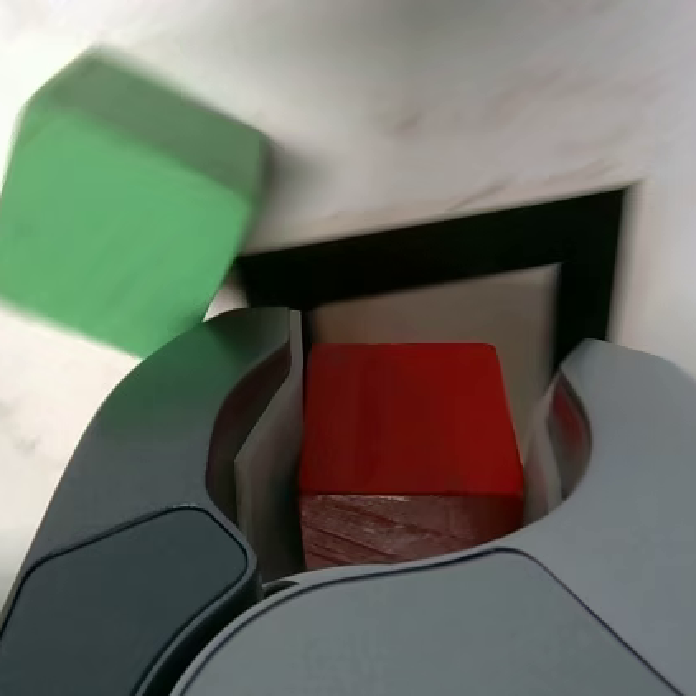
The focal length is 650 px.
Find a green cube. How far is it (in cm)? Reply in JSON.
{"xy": [122, 205], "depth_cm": 10.8}
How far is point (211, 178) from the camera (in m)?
0.11
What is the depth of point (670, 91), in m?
0.13
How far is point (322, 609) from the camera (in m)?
0.06
